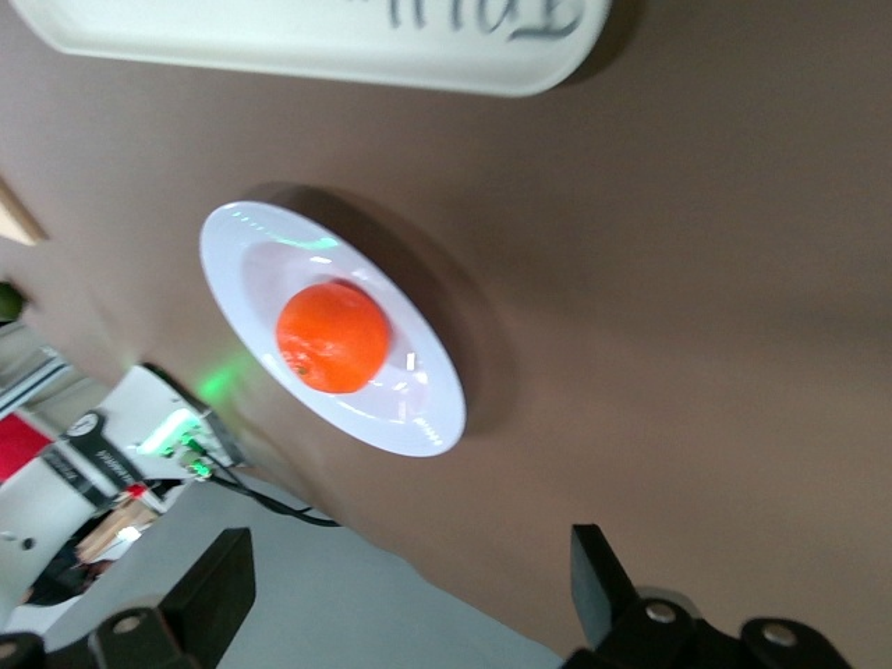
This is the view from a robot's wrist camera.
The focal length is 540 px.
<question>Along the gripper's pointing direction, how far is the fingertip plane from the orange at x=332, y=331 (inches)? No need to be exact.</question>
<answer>7 in</answer>
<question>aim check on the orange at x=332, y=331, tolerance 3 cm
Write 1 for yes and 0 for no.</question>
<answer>0</answer>
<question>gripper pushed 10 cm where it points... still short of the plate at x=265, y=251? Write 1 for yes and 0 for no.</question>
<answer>1</answer>
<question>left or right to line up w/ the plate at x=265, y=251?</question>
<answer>left</answer>
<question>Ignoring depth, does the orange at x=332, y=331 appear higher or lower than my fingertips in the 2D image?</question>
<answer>higher</answer>
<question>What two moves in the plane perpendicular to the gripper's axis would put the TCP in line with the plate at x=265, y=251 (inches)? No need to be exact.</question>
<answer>left: 4 in, then up: 4 in</answer>
